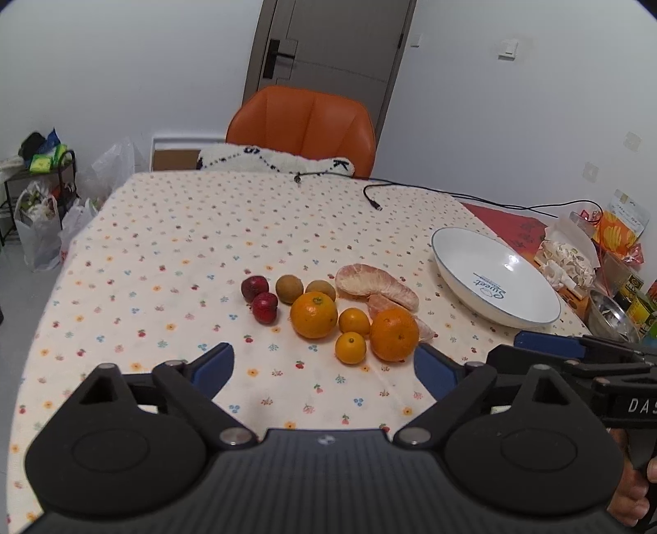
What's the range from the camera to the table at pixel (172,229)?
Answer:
32.9 cm
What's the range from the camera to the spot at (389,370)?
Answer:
23.5 cm
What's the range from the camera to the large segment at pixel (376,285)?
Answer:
29.8 cm
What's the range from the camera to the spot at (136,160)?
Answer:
123.5 cm
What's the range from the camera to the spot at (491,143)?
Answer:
103.0 cm
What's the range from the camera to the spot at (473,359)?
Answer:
26.4 cm
